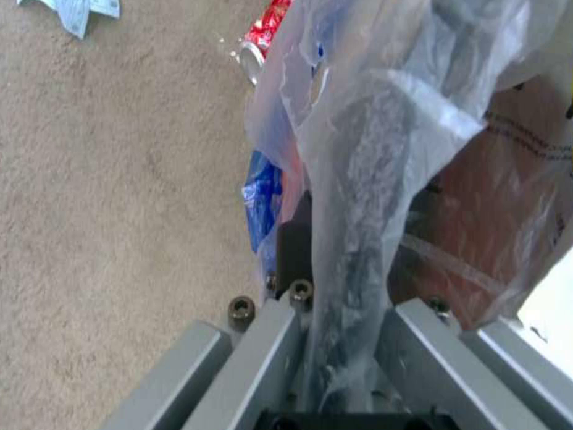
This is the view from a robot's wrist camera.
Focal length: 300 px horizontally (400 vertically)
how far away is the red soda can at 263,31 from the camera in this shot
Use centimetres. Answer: The depth is 38.1 cm.
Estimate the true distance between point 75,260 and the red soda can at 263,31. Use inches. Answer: Roughly 12.4 in in a straight line.
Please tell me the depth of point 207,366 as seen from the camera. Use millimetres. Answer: Somewhere near 77 mm.
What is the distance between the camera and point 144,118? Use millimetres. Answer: It's 381 mm away.
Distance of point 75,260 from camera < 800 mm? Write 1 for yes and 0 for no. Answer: 1
